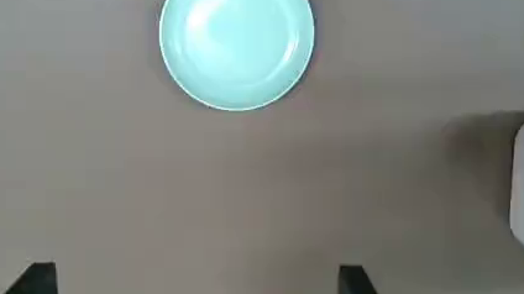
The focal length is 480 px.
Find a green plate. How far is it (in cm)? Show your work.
Location: (236, 16)
Edges: (160, 32), (313, 32)
Size in pixels = 313 - 160 = 153 px
Physical size ≈ 19.9 cm
Distance = focal length · physical size / size in pixels = 480 · 19.9 / 153 = 62.4 cm
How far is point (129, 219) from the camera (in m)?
0.69
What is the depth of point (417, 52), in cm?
64.7
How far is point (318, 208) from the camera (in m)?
0.68
